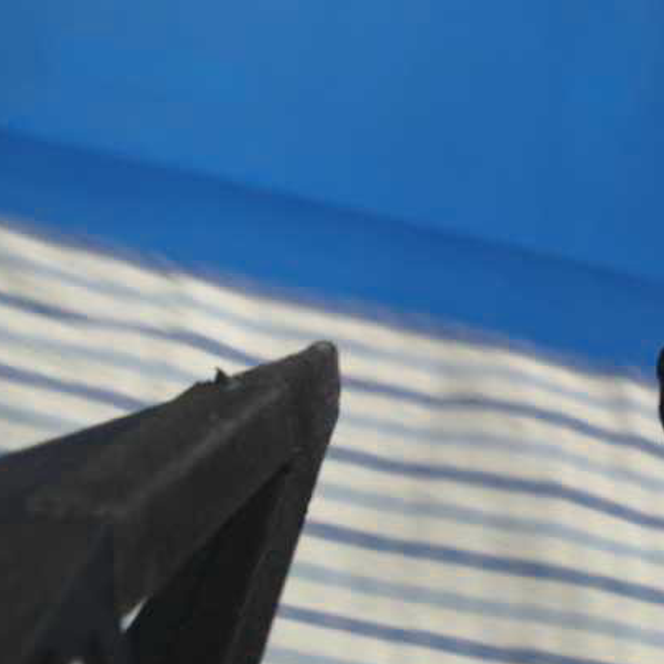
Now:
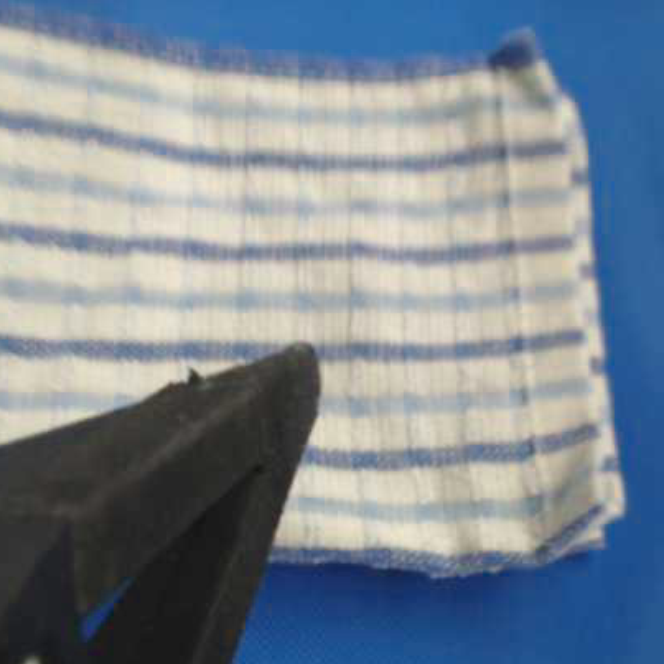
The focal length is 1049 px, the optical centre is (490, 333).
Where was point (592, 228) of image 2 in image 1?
out of view
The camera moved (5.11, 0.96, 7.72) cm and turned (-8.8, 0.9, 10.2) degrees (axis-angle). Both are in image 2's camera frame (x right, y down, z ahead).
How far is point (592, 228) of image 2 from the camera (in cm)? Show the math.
Match in image 1: out of view, so can't triangulate
Depth by eye ≈ 27.2 cm
